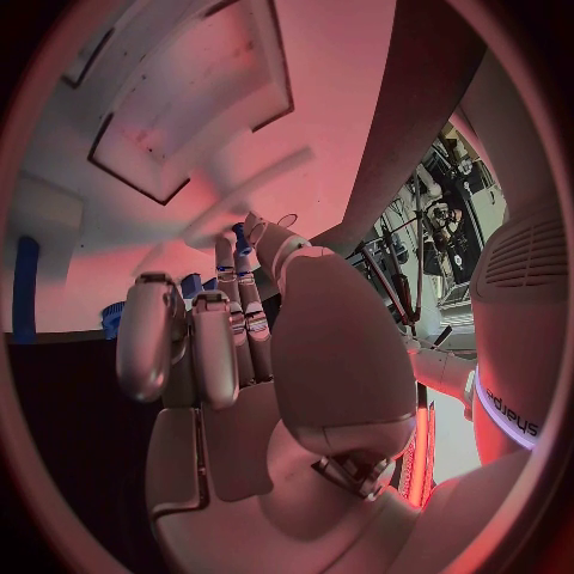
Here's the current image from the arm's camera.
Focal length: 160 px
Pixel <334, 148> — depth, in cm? 10 centimetres
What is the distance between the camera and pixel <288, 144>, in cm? 8 centimetres
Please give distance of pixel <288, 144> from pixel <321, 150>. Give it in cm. 3 centimetres
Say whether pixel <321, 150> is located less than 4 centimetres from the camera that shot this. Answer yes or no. no
